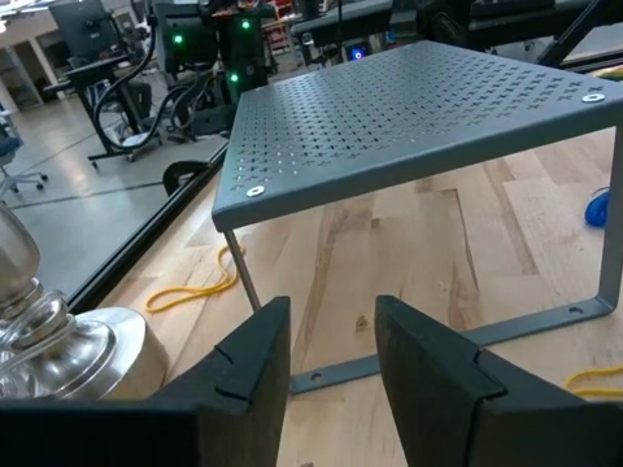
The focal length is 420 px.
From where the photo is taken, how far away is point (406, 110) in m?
0.256

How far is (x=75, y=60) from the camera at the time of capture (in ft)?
12.285

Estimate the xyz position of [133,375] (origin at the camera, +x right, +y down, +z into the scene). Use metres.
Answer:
(-0.120, 0.095, 0.276)

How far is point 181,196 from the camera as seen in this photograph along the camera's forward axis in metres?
0.593

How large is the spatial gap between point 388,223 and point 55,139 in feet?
18.661

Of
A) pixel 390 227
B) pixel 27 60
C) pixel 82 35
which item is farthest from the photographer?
pixel 27 60

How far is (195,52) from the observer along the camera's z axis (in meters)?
0.482

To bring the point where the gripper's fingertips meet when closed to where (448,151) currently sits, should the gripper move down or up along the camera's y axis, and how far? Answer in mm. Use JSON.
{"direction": "up", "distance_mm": 58}

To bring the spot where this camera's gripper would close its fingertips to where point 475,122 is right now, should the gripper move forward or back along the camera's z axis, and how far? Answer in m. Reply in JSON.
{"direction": "forward", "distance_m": 0.104}

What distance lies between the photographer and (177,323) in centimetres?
36.2

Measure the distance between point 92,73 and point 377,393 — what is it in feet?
14.386

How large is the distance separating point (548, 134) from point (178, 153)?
4232 mm

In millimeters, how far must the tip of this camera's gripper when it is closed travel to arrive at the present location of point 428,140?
130

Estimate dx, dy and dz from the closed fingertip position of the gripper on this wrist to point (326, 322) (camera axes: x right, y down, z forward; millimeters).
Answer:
(5, 47, 210)

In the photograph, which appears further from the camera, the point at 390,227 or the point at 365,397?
the point at 390,227

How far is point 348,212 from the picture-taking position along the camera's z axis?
457 millimetres

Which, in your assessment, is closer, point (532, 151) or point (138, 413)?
point (138, 413)

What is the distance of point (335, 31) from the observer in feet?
3.555

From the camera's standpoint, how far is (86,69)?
146.84 inches

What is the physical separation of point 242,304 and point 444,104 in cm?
22.7

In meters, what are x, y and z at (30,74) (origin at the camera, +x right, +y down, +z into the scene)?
(-3.122, -1.766, 4.526)

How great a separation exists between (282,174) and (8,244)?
16.6 centimetres

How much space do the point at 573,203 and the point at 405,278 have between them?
0.169 m

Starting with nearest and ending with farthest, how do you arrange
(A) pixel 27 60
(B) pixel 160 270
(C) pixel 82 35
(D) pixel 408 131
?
(D) pixel 408 131 < (B) pixel 160 270 < (C) pixel 82 35 < (A) pixel 27 60

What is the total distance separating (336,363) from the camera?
11.04 inches

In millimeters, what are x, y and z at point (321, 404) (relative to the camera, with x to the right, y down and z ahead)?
(6, 105, 258)
